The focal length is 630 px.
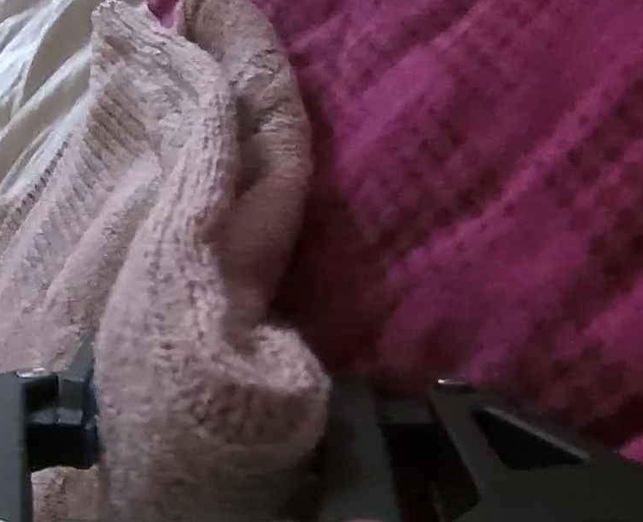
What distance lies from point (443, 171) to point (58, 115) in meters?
0.262

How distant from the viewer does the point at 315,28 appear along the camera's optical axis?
0.646 feet

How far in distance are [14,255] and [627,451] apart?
0.254 m

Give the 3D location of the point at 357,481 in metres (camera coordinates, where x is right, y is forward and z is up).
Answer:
(0.005, 0.074, -0.026)

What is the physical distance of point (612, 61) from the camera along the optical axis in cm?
11.7

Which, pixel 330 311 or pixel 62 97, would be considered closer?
pixel 330 311

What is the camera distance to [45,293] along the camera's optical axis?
218 mm

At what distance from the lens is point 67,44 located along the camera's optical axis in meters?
0.350

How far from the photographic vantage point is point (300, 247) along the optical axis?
164 mm

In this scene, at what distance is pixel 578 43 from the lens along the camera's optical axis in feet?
0.410

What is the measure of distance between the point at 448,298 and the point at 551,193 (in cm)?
3.0

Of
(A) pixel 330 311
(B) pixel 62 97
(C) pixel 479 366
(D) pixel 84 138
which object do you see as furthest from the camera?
(B) pixel 62 97

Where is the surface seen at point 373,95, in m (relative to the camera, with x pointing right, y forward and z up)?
(0.015, 0.167, 0.043)

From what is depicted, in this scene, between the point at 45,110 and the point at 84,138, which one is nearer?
the point at 84,138

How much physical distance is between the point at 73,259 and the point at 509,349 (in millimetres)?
150

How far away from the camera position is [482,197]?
134mm

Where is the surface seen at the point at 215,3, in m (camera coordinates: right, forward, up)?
(-0.034, 0.208, 0.089)

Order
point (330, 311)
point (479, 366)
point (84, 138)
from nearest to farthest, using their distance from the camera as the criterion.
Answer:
1. point (479, 366)
2. point (330, 311)
3. point (84, 138)

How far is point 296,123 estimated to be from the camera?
0.557ft

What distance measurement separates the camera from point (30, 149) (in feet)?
1.113

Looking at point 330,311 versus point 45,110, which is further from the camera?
point 45,110
